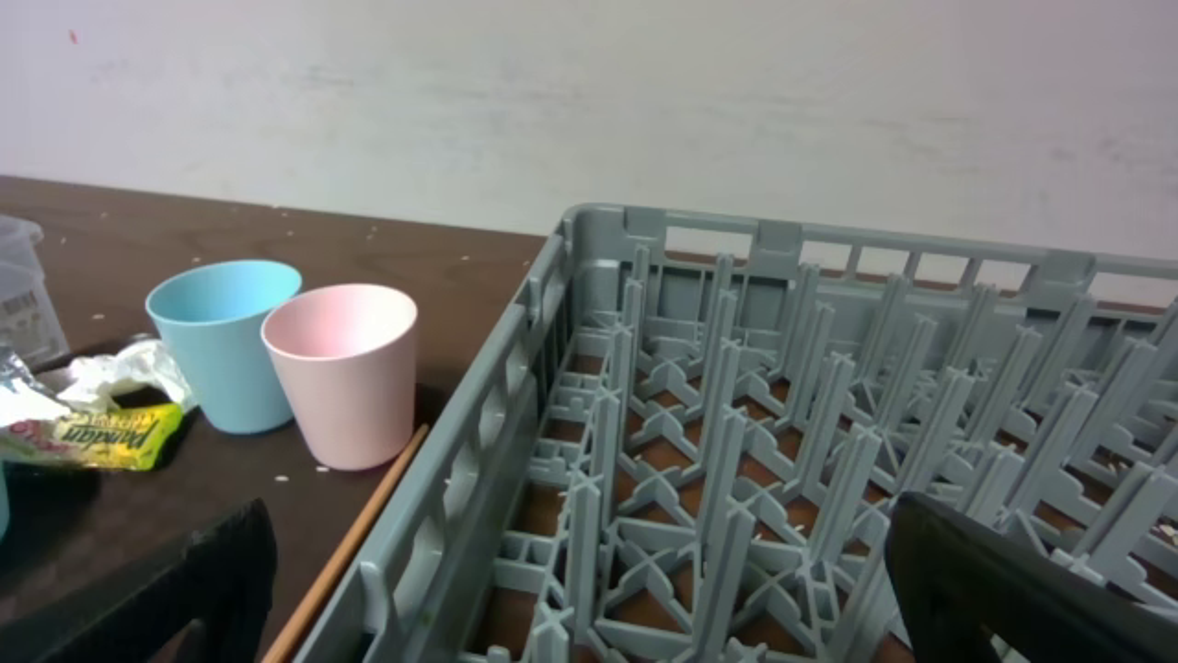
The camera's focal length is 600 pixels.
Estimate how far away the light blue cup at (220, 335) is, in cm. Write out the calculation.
True span ≈ 9.5 cm
Opposite edges: (214, 426), (225, 265)
Span in pixels = √((225 - 214)² + (426 - 265)²) = 161 px
Depth = focal length · true span / span in pixels = 600 · 9.5 / 161 = 35.4 cm
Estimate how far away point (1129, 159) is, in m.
0.50
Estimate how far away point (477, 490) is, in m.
0.25
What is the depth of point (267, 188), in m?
0.68
